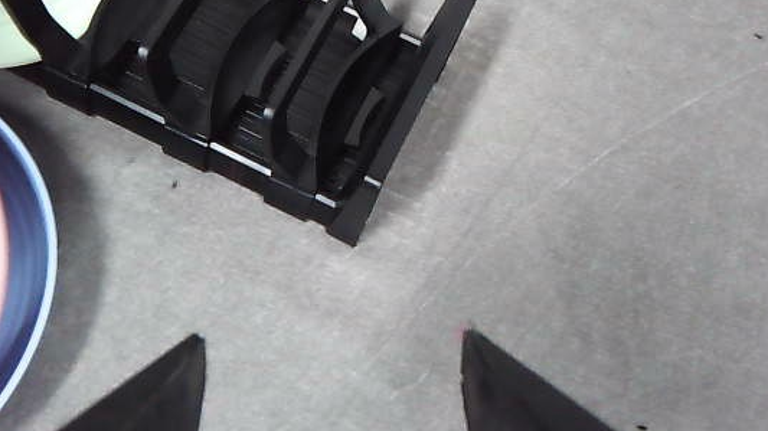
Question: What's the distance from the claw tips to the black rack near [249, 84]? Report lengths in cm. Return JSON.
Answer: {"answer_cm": 22.8}

